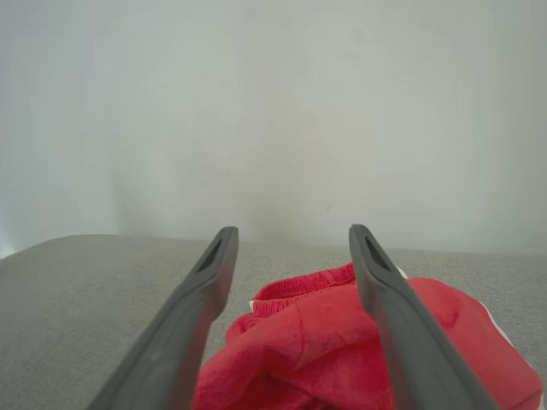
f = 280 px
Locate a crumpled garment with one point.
(309, 341)

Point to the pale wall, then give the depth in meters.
(337, 114), 0.488m

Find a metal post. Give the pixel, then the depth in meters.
I don't see the metal post anywhere in the frame.

